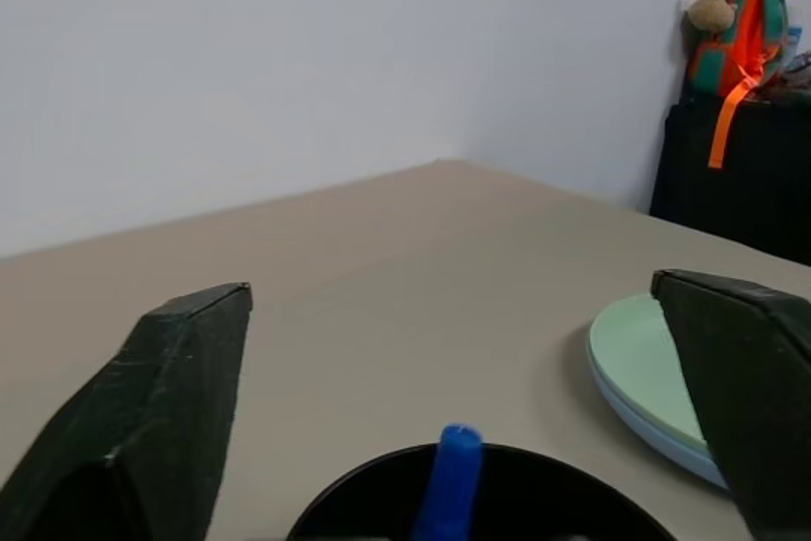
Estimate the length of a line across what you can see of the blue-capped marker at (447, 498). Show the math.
Actual span ≈ 1.6 cm
Edge pixels: (424, 494), (473, 503)
Span in the image = √((473 - 424)² + (503 - 494)²) = 50 px
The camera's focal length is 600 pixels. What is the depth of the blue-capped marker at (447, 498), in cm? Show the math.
Distance = focal length · actual span / span in the image = 600 · 1.6 / 50 = 19.2 cm
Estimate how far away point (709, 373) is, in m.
0.086
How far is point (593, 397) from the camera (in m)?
0.348
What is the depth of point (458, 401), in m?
0.341
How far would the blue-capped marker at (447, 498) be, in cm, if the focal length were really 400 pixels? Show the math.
Distance = focal length · actual span / span in the image = 400 · 1.6 / 50 = 12.8 cm
